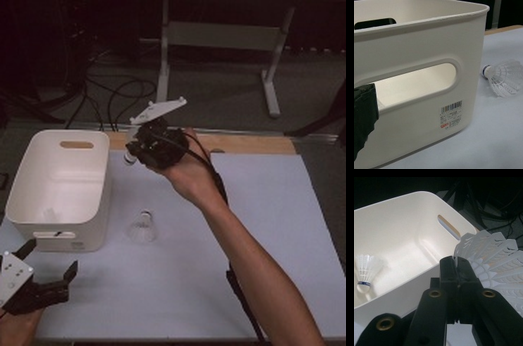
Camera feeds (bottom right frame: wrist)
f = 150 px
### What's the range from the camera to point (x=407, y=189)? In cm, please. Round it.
Roughly 136 cm.

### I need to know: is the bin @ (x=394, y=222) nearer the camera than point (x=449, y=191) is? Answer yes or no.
Yes

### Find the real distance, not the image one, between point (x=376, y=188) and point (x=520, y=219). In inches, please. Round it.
Looks like 56 in.

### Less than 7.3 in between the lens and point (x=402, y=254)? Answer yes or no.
No

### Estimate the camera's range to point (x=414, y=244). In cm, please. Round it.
It's 43 cm away.

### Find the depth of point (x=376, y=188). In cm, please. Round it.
The depth is 120 cm.

